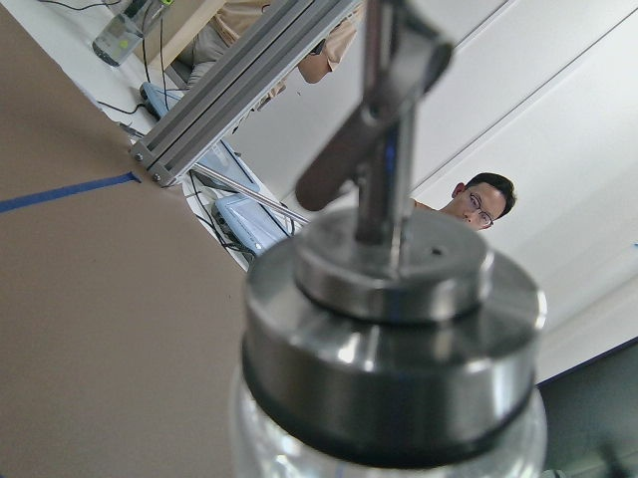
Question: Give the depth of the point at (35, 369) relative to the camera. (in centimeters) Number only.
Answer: 30.2

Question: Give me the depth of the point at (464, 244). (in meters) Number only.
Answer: 0.170

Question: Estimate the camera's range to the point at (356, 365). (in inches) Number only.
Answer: 5.5

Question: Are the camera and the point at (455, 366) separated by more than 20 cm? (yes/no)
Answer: no

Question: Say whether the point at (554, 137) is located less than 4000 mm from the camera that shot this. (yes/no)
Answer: yes

